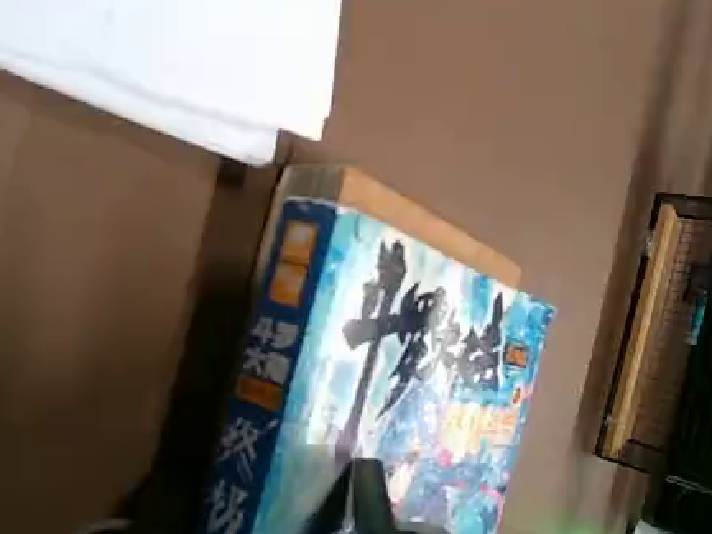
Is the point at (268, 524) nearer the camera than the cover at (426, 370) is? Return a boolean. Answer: true
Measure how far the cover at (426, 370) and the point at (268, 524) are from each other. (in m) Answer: About 0.059 m, straight-line.
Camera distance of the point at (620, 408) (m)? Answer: Somewhere near 0.723 m.
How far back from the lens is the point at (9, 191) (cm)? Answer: Approximately 10.8 cm.
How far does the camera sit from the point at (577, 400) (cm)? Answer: Its depth is about 57.5 cm.
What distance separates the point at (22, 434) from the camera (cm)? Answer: About 11.8 cm from the camera.
